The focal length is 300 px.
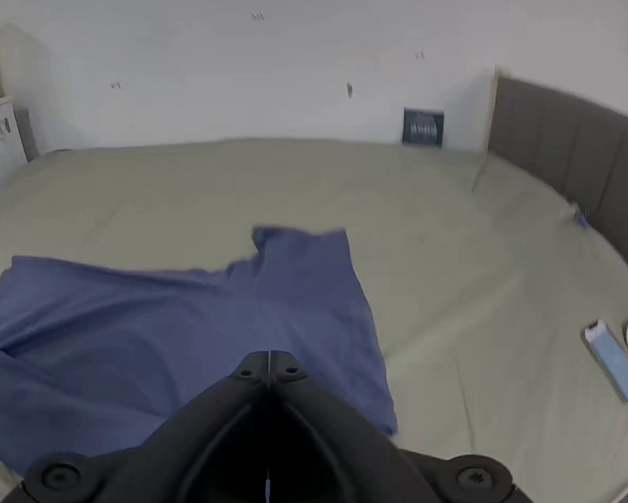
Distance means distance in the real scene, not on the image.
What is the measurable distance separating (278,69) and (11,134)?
4.269ft

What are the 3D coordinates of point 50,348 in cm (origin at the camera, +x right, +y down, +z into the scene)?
(-32.8, 13.5, 27.4)

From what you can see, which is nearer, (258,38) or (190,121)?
(258,38)

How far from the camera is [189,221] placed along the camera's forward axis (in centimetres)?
58.1

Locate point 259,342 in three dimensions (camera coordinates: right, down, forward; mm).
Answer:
(-63, 109, 346)

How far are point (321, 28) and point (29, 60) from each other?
1425mm

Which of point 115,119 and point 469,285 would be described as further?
point 115,119

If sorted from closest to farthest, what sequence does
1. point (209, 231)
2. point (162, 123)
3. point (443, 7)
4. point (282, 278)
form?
point (282, 278)
point (209, 231)
point (443, 7)
point (162, 123)

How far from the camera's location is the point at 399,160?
3.217 ft

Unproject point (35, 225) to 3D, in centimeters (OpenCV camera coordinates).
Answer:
(-66.6, -5.0, 51.7)

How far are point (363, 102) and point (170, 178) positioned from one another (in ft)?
2.475

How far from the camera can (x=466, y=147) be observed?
1.147m

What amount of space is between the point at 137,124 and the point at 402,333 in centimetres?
127.1

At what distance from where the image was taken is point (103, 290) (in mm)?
371

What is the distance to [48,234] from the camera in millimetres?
492

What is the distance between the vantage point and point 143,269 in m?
0.446

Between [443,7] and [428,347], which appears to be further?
[443,7]

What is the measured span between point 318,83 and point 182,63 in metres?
0.535

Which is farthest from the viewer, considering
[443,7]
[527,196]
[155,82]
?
[155,82]

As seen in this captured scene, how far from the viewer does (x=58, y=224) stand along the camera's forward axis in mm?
531

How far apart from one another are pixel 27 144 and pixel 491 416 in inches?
79.90

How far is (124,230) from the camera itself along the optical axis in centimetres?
53.6

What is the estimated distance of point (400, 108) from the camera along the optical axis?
1067mm
